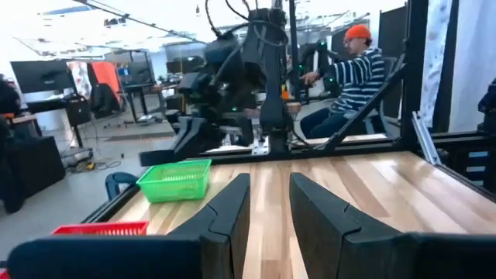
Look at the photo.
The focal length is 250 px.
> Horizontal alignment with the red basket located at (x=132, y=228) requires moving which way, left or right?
Left
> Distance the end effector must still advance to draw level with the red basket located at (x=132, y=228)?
Around 22.4 cm
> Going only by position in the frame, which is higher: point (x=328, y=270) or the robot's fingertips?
The robot's fingertips
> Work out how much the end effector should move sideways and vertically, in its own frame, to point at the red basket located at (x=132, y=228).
Left: 19.5 cm; down: 20.6 cm
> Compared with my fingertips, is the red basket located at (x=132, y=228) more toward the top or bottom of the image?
Bottom
